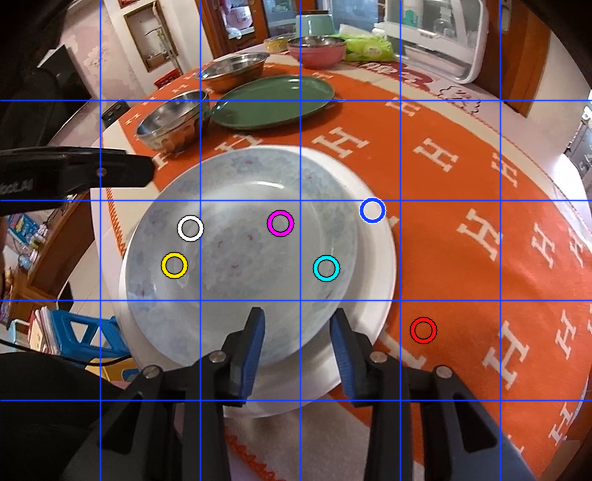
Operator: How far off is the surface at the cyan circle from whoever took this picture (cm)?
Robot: Close to 14.8 cm.
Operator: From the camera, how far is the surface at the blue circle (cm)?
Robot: That's 15.6 cm.
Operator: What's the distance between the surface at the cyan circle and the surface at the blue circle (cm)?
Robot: That's roughly 5.5 cm.
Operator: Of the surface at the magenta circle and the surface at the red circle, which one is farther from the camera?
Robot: The surface at the magenta circle.
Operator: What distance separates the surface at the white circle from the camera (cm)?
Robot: Its depth is about 18.4 cm.
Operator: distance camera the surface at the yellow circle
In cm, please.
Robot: Estimated at 16.9 cm.
